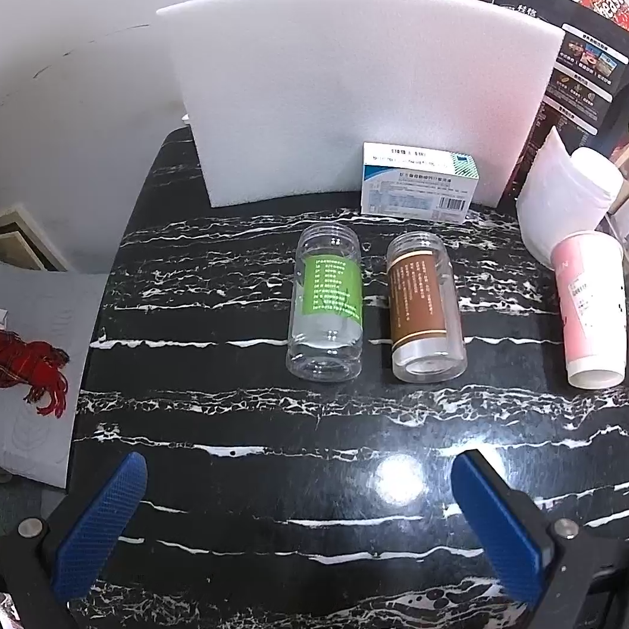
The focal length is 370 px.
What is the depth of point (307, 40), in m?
0.238
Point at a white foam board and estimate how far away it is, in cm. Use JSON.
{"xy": [355, 89], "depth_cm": 28.5}
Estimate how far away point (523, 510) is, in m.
0.075
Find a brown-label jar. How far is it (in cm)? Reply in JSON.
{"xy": [423, 309], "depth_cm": 26.9}
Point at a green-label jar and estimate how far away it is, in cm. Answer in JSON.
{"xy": [326, 303], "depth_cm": 27.8}
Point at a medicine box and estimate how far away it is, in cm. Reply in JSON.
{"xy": [418, 181], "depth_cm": 33.9}
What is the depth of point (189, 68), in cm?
26.2
